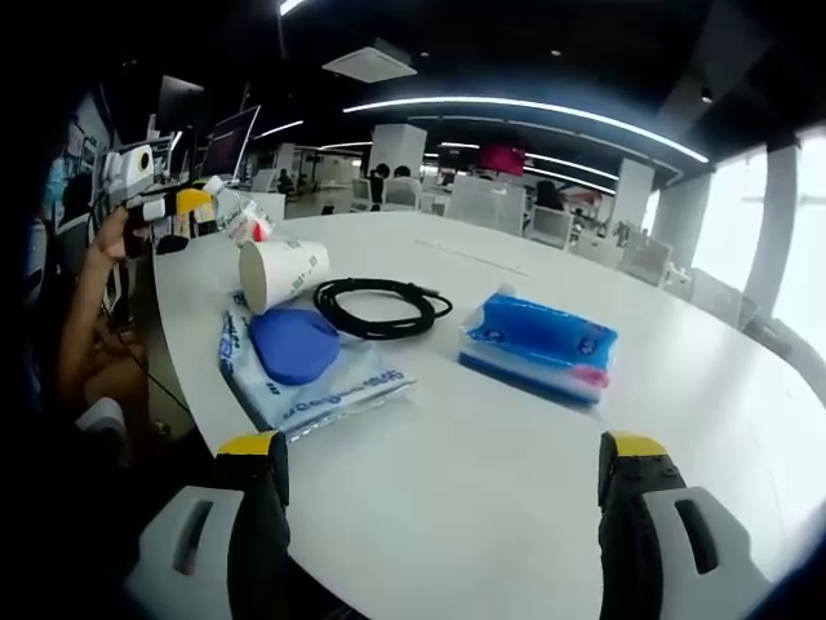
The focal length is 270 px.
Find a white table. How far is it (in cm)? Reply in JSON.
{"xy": [516, 426], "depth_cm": 18.6}
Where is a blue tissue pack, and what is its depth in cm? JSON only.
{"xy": [537, 346], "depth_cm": 23.3}
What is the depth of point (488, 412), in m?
0.20
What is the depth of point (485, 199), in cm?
159.2
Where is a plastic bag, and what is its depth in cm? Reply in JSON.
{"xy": [306, 402], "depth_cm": 15.0}
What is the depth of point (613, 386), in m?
0.24
